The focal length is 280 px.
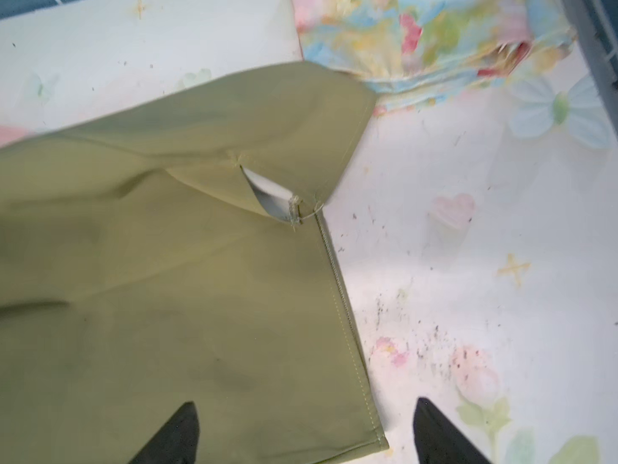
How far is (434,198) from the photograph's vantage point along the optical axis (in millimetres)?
270

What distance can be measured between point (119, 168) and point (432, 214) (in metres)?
0.28

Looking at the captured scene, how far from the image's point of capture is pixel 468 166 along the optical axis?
0.905 feet

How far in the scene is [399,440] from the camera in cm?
21.8

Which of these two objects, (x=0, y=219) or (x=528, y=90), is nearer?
(x=0, y=219)

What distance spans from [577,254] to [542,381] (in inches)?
4.11

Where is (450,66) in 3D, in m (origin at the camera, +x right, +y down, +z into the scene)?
(0.129, -0.140, 0.275)

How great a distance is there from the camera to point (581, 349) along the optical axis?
0.23 metres

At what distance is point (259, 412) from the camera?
23.0 cm

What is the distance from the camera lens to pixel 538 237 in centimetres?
25.3

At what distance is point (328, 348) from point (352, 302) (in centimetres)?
4.2

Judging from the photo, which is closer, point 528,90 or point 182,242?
point 182,242

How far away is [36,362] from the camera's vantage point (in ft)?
0.81

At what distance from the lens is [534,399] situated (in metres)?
0.22

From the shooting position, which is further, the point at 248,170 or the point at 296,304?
the point at 248,170

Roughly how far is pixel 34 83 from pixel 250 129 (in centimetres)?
30.1

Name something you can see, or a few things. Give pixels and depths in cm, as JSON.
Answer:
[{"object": "pastel floral skirt", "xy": [429, 29], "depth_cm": 29.3}]

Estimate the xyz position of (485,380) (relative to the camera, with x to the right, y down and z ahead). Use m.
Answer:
(0.140, 0.111, 0.225)
